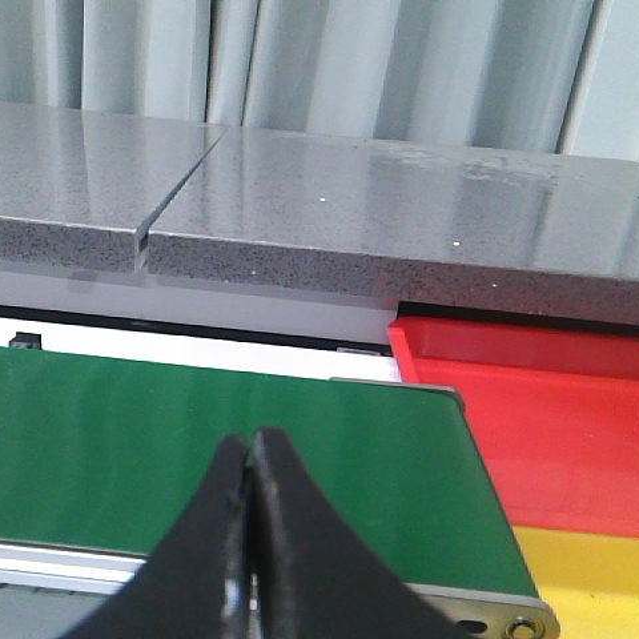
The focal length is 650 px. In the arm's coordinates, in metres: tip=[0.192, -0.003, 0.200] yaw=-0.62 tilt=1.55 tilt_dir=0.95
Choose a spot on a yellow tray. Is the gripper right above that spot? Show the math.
Yellow tray: pixel (610, 579)
Going straight down, the gripper lands: below the picture
Offset right in the picture ≈ 0.192 m
Offset up in the picture ≈ 0.169 m
Picture right, in the arm's axes = (cos(yaw), sin(yaw)) = (cos(-0.62), sin(-0.62)) = (0.814, -0.581)
Picture up, in the arm's axes = (-sin(yaw), cos(yaw)) = (0.581, 0.814)
Move = offset right × picture right + offset up × picture up = 0.192 × (0.814, -0.581) + 0.169 × (0.581, 0.814) = (0.254, 0.026) m
New position = tip + move = (0.192, -0.003) + (0.254, 0.026) = (0.446, 0.023) m
Length of the move = √(0.254² + 0.026²) = 0.255 m
Lined up (within 0.02 m)? 0.255 ≥ 0.02, so no
